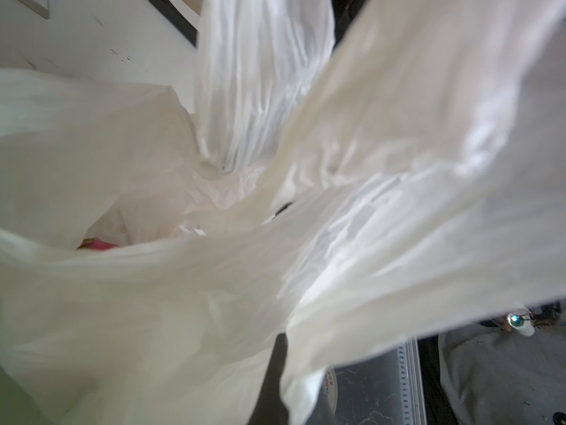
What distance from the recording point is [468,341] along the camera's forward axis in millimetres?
694

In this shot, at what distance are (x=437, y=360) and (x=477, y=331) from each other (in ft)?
0.495

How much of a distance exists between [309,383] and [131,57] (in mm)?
470

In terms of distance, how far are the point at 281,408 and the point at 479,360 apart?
901mm

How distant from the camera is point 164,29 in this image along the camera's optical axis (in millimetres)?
424

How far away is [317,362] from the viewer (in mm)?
77

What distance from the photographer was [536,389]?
1.863ft

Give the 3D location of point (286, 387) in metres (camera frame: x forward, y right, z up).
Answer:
(0.067, 0.001, -0.046)

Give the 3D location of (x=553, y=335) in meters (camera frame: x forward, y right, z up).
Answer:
(0.576, 0.697, -0.296)

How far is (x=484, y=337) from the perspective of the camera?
670mm

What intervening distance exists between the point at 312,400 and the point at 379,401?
59.9 centimetres

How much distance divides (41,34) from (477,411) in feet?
3.743

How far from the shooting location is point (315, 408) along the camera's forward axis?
0.194ft

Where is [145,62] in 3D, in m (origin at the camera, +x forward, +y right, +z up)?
(0.384, -0.216, 0.220)

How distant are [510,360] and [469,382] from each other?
12.4 cm

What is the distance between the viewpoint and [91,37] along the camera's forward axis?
0.341m

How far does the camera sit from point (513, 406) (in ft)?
1.920

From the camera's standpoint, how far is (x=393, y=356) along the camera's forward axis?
0.583m
